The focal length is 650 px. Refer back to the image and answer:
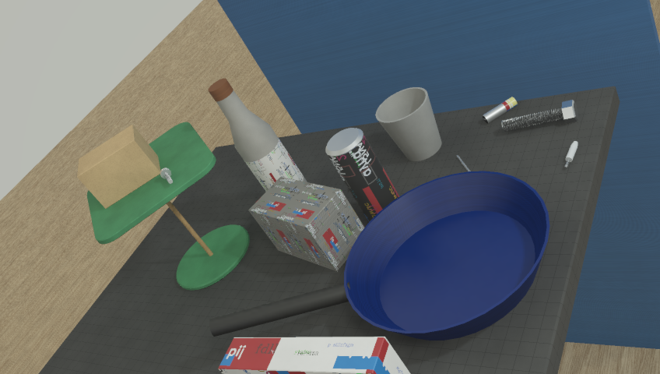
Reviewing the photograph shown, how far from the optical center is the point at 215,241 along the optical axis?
1.036 meters

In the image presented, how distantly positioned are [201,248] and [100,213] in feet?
0.617

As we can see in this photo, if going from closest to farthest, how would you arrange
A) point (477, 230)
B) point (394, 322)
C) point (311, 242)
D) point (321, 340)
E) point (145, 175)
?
point (321, 340), point (394, 322), point (477, 230), point (311, 242), point (145, 175)

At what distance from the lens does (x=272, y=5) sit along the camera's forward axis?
4.355 ft

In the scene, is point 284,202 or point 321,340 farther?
point 284,202

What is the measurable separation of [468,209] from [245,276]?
33.7 centimetres

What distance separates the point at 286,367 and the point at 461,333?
17.9 cm

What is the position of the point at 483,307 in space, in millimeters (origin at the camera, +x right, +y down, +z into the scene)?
(161, 126, 685)

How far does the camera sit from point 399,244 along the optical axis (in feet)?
2.696

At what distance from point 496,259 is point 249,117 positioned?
0.396 m

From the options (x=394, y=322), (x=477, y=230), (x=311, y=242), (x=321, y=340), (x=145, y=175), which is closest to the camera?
(x=321, y=340)

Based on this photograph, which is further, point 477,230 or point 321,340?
point 477,230

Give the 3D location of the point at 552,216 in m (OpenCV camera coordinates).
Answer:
(0.252, 0.033, 0.741)

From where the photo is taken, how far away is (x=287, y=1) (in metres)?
1.304

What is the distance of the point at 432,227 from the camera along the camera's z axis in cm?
81.8

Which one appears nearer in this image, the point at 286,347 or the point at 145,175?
the point at 286,347

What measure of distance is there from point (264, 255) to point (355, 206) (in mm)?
152

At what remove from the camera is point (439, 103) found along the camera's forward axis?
4.351 feet

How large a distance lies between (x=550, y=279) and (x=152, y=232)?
74.7 cm

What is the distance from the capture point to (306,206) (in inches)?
33.09

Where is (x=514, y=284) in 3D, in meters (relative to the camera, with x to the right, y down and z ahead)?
(0.194, 0.102, 0.688)

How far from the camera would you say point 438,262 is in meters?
0.766

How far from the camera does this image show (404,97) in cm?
95.7
